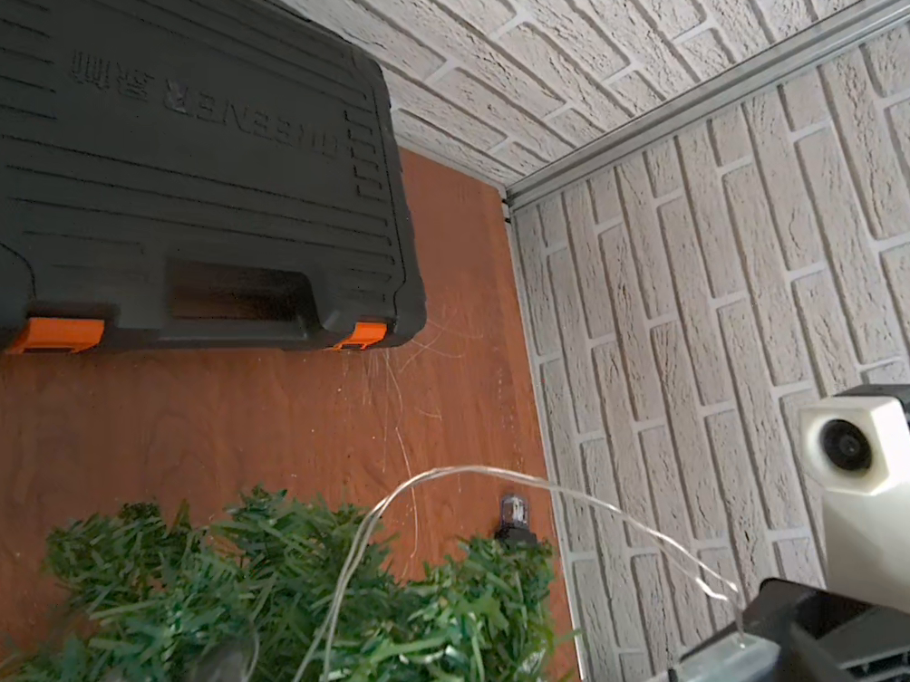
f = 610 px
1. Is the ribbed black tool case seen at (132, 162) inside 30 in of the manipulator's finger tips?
yes
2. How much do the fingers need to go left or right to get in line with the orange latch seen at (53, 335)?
left: 10.1 in
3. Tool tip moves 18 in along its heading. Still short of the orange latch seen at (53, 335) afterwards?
no
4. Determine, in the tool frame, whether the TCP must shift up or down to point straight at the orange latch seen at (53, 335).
down
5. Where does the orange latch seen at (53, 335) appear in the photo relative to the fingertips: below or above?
above
